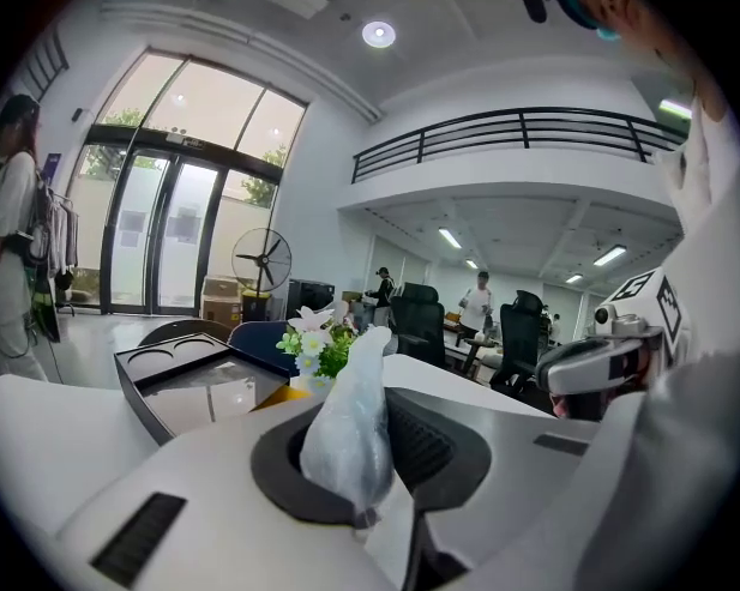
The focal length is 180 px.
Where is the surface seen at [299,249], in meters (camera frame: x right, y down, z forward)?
(-1.259, -0.819, 3.057)

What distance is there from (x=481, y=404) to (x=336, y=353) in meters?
0.404

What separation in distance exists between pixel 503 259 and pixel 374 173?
430.7cm

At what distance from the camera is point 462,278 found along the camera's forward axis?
5384 mm

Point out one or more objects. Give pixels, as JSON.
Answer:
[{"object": "wad", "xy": [350, 432]}]

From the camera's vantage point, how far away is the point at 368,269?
4298 mm

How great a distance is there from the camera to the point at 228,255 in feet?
7.994

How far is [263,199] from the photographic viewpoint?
2.650 m

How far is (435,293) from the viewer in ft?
4.994

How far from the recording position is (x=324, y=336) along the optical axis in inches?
11.42

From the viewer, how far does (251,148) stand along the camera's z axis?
2.225m

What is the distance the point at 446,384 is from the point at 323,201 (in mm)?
3556

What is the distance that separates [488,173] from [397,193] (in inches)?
49.87

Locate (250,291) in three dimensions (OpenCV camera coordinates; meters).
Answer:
(-1.847, -0.063, 2.486)

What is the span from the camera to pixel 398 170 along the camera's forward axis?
2.439 metres

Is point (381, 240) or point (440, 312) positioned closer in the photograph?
point (440, 312)

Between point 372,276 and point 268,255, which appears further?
point 372,276

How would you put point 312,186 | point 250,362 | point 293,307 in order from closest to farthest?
point 250,362 < point 293,307 < point 312,186
